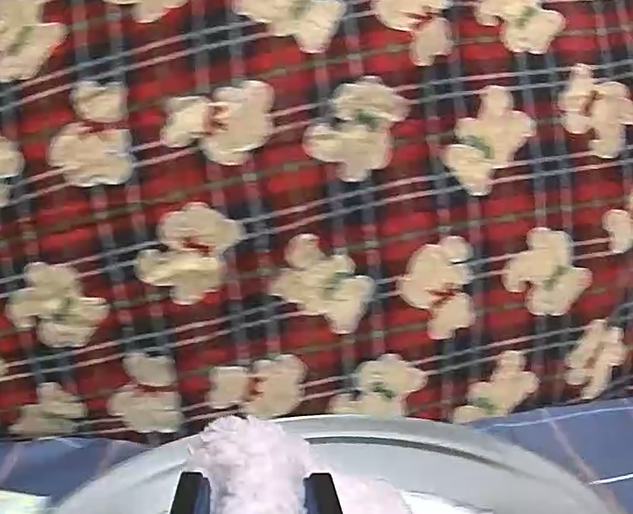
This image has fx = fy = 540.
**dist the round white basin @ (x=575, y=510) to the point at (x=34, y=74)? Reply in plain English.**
Roughly 0.426m in a straight line.

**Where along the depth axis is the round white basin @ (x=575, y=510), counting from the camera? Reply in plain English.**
0.217m or so.

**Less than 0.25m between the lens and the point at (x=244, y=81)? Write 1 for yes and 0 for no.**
0

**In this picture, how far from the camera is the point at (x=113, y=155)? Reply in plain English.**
It's about 0.350m away.

